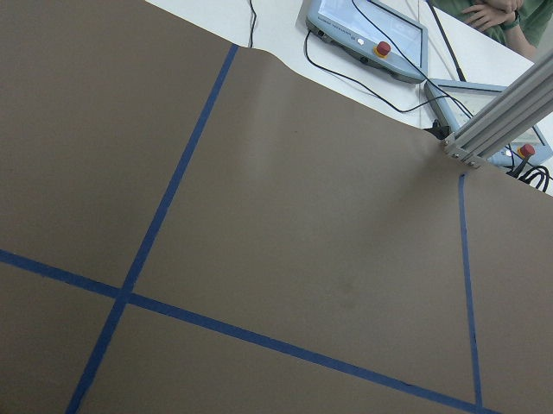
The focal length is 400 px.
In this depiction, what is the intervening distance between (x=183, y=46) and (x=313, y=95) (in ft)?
0.639

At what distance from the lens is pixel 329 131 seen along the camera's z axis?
1.876ft

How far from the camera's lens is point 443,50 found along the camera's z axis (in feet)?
3.406

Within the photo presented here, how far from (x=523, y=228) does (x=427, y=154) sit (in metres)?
0.192

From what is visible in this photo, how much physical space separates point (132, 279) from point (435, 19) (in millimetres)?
1072

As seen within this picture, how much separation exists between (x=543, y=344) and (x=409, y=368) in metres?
0.229

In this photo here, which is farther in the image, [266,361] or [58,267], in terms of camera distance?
[266,361]

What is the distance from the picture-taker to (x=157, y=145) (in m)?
0.454

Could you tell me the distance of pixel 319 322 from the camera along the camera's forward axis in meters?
0.423

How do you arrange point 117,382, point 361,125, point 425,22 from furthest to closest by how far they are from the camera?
point 425,22
point 361,125
point 117,382

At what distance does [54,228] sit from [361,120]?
43.8 cm

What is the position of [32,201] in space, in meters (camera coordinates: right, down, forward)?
(-0.228, -0.007, 0.374)

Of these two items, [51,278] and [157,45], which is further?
[157,45]

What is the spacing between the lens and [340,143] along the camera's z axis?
56.8 centimetres

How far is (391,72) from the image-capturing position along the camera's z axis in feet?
2.864

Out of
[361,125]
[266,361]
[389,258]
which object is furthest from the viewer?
[361,125]

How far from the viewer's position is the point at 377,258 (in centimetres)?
49.4

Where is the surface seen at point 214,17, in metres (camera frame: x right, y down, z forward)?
(-0.118, -0.366, 0.764)

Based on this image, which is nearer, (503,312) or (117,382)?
(117,382)

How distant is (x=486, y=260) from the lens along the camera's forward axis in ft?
1.857

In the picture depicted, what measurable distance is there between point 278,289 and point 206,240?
0.092 meters

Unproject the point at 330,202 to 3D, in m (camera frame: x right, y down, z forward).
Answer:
(0.068, -0.009, 0.510)

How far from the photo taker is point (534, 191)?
2.279ft
